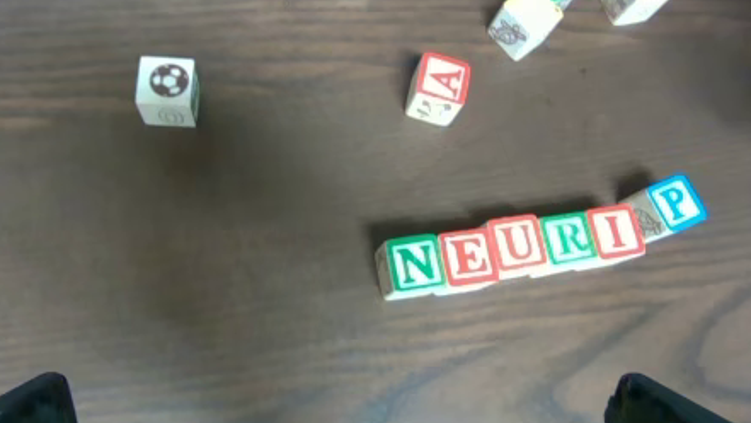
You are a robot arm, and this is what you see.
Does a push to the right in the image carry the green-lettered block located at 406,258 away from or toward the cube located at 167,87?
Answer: away from
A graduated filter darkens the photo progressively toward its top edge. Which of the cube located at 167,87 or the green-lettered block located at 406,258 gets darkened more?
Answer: the cube
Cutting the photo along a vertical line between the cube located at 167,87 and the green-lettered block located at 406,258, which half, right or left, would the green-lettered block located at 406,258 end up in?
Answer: right
